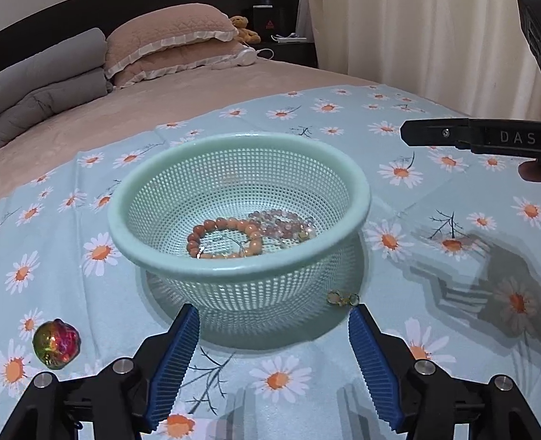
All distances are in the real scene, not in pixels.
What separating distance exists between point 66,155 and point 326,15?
1.532m

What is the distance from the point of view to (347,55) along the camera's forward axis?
1.428m

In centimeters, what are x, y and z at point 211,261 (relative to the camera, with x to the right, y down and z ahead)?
(-3.1, 2.1, 15.0)

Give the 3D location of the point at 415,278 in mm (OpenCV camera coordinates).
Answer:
(132, 51, 239)

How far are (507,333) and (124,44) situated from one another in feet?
4.931

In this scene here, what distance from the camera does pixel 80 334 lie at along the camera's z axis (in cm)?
19.8

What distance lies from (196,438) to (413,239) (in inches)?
10.49

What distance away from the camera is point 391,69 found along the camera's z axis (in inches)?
48.22

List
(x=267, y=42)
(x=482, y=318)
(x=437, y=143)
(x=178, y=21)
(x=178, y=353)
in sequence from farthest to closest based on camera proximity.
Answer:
(x=267, y=42) → (x=178, y=21) → (x=482, y=318) → (x=437, y=143) → (x=178, y=353)

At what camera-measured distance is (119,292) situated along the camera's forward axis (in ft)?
0.752

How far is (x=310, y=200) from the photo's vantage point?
29.9cm

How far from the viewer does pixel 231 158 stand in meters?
0.313

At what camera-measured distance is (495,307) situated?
0.196m

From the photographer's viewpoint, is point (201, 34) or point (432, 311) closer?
point (432, 311)

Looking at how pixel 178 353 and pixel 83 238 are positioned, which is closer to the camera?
pixel 178 353

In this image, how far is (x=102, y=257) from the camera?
26.0 cm

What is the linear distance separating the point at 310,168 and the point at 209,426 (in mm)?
242

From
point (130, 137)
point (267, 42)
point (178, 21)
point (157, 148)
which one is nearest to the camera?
point (157, 148)

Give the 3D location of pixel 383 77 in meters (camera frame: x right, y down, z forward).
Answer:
(0.571, -0.734, 1.294)

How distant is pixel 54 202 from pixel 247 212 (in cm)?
31.0

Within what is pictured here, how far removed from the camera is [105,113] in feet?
2.463

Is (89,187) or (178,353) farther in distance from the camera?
(89,187)

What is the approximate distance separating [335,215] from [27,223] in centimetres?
42.9
